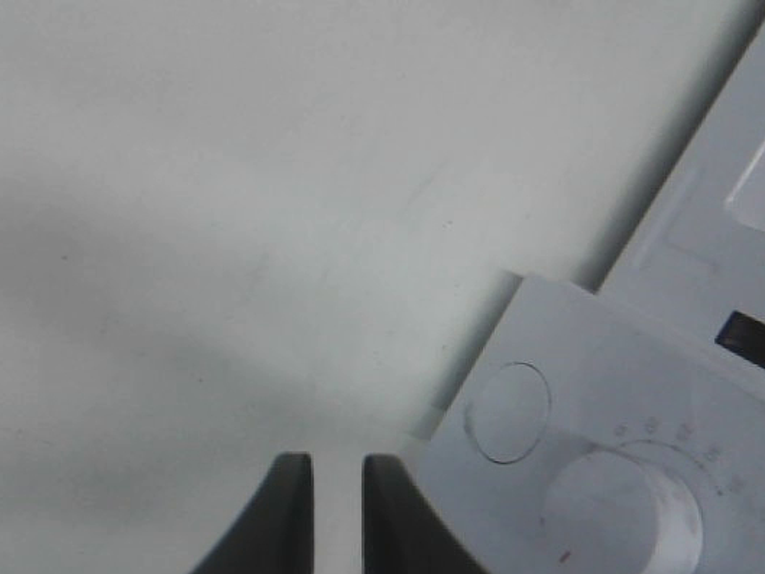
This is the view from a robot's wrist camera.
pointing line of jaws within 4 cm of the dial at pixel [619, 528]
Yes or no? no
How far is it, along the gripper's heading, from the fingertips to the dial at pixel [619, 528], in centimetres? 5 cm forward.
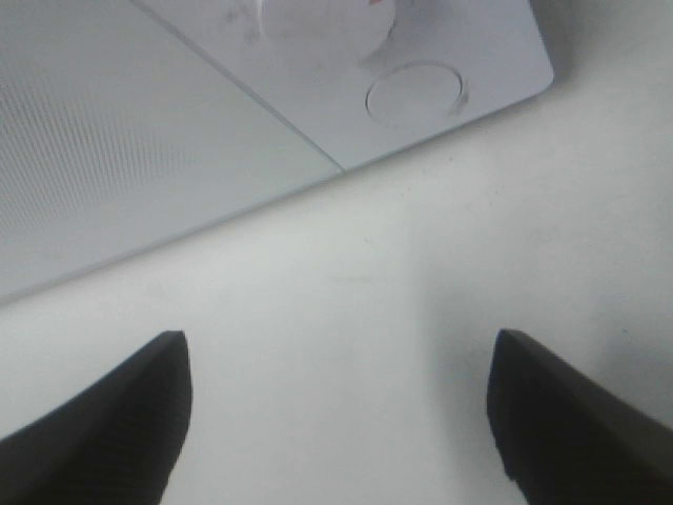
How far is it, along the gripper's heading, from the fingertips to the round button at pixel [413, 88], in centimetres? 9 cm forward.
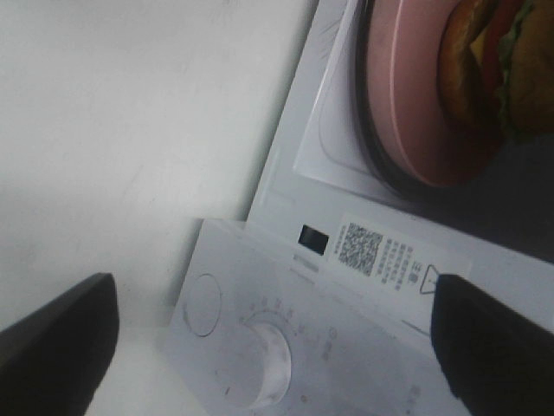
How far is it, along the gripper's heading, from the fingertips to the plate at pixel [407, 113], in centimetres? 21 cm forward.
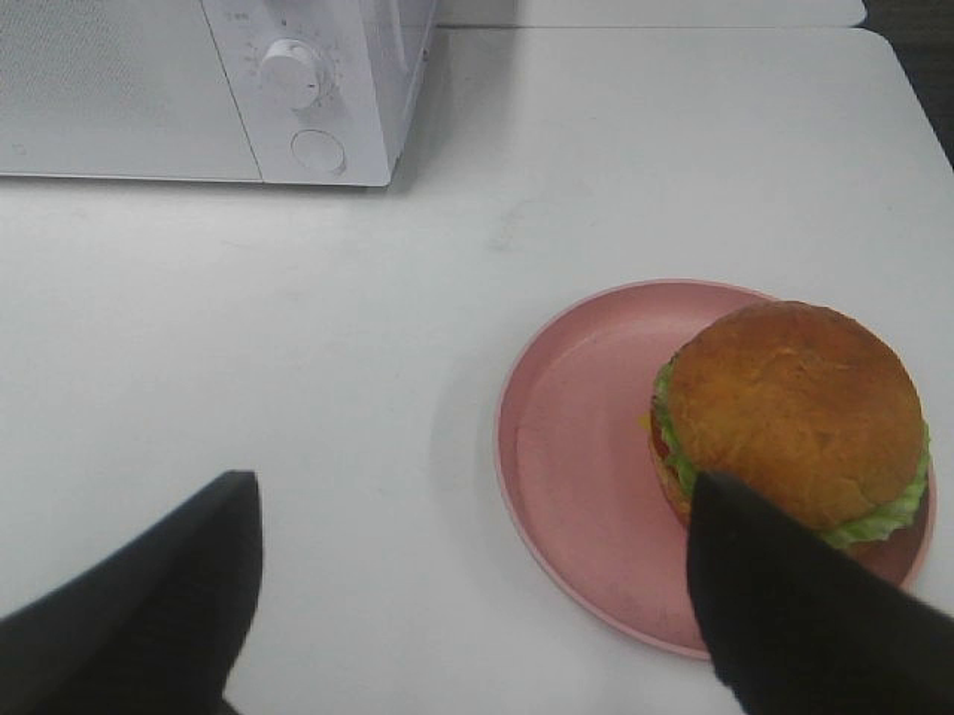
How far is it, along the gripper's heading, from the fingertips to the burger at pixel [789, 419], in centimetres? 17 cm forward.
